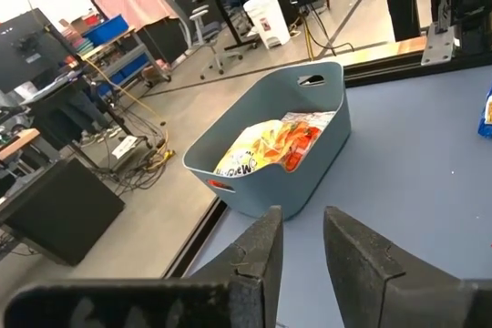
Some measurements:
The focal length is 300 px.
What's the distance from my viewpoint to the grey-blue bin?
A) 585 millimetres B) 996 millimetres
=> A) 585 millimetres
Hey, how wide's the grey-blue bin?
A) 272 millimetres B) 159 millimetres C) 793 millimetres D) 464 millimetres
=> A) 272 millimetres
